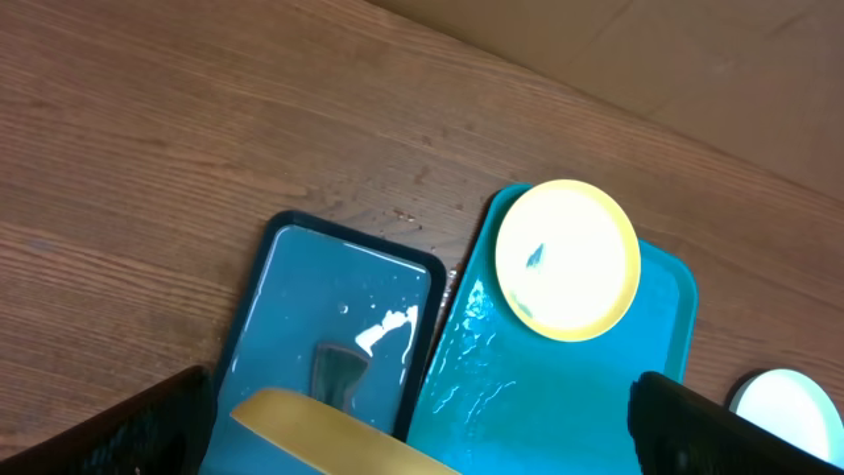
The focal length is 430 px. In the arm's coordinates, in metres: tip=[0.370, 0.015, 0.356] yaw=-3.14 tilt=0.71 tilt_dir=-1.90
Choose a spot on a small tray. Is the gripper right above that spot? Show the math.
Small tray: at (331, 317)
Spot straight below the gripper: (324, 342)
Gap right in the image ~ 0.005 m
Gap up in the image ~ 0.026 m
Image right, in the arm's axes = (cos(yaw), sin(yaw)) = (cos(-3.14), sin(-3.14)) = (-1.000, -0.002)
Image up, in the arm's axes = (-sin(yaw), cos(yaw)) = (0.002, -1.000)
Move = gap right * image right + gap up * image up = 0.005 * (-1.000, -0.002) + 0.026 * (0.002, -1.000) = (-0.005, -0.026) m
New position = tip + move = (0.370, 0.015) + (-0.005, -0.026) = (0.365, -0.011) m
Length of the move = sqrt((-0.005)**2 + (-0.026)**2) = 0.026 m
Lined up (within 0.02 m)? 0.026 >= 0.02, so no
